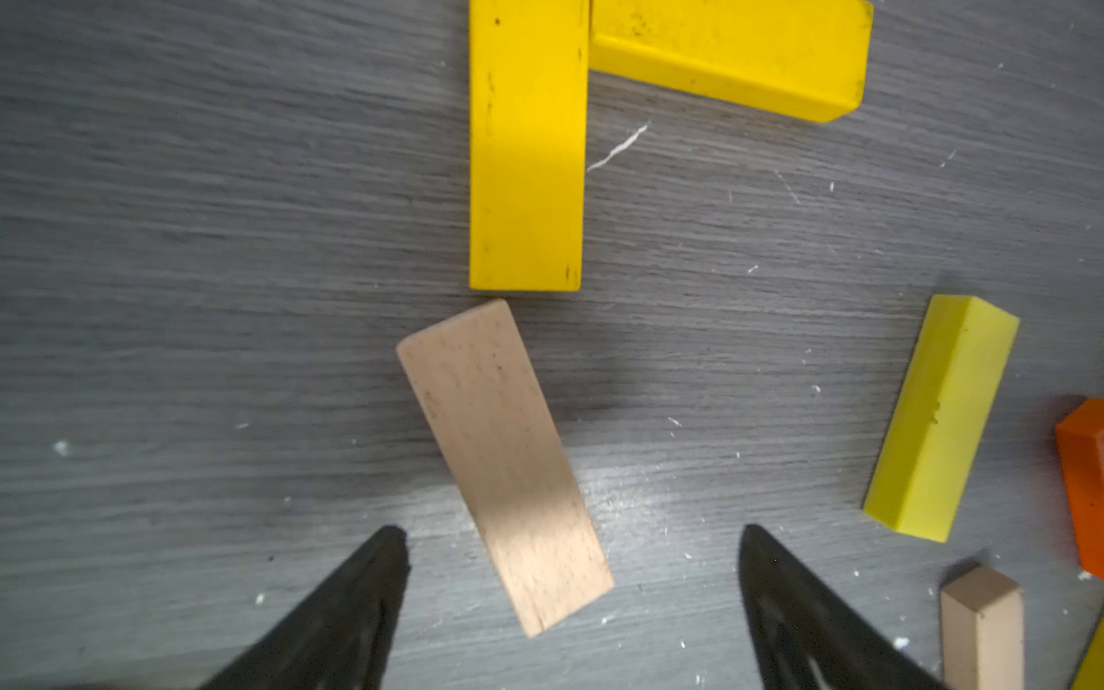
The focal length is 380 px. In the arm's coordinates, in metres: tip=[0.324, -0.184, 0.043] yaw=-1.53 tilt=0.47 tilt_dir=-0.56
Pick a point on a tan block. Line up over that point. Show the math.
Tan block: at (501, 460)
Spot straight below the gripper: (556, 536)
Offset right in the picture: about -0.013 m
Offset up in the picture: about 0.021 m
Picture right, in the arm's axes = (cos(yaw), sin(yaw)) = (cos(-1.53), sin(-1.53)) = (0.041, -0.999)
Picture up, in the arm's axes = (-sin(yaw), cos(yaw)) = (0.999, 0.041)
Move = offset right * picture right + offset up * picture up = -0.013 * (0.041, -0.999) + 0.021 * (0.999, 0.041) = (0.020, 0.014) m
Target = tip + move = (0.324, -0.184) + (0.020, 0.014) = (0.344, -0.170) m
Distance to move = sqrt(0.020^2 + 0.014^2) = 0.024 m
Lined up before moving (within 0.02 m)? 0.024 >= 0.02, so no
